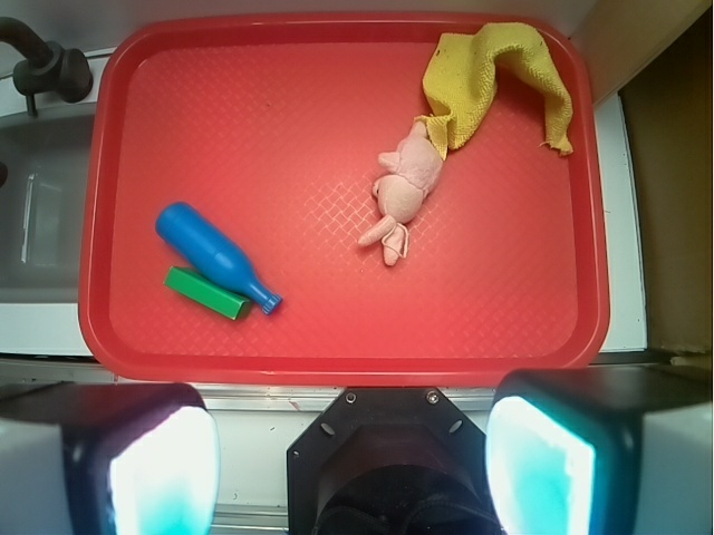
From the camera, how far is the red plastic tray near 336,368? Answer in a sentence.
Relative to the camera, the red plastic tray near 336,368 sits at a depth of 29.9 centimetres.
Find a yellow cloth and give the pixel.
490,79
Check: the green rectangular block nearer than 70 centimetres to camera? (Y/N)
Y
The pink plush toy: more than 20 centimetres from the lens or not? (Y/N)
Y
